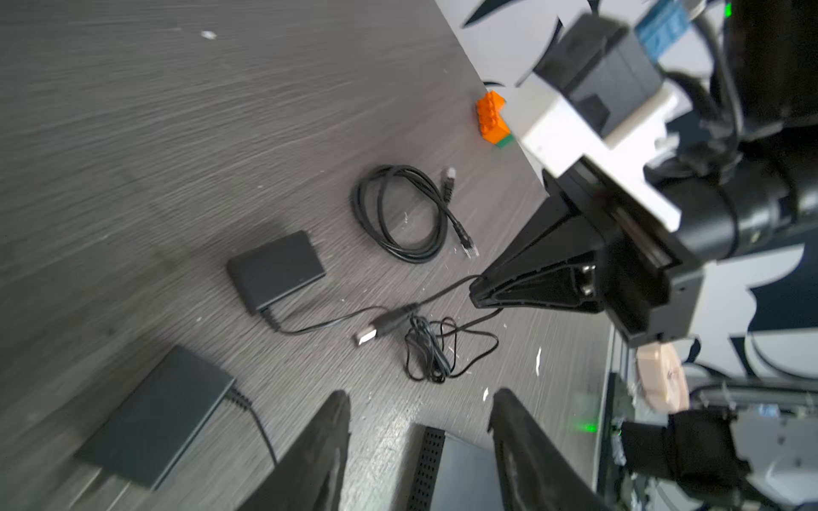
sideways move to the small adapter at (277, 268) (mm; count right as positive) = -89
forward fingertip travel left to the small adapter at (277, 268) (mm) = 98
